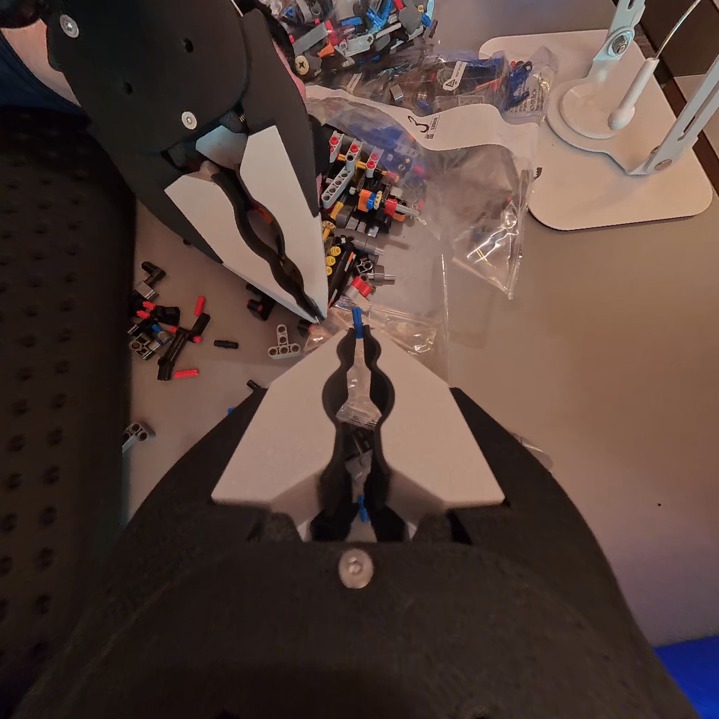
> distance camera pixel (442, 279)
242 mm.
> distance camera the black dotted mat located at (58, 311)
201 mm.
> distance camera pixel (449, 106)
254 mm.
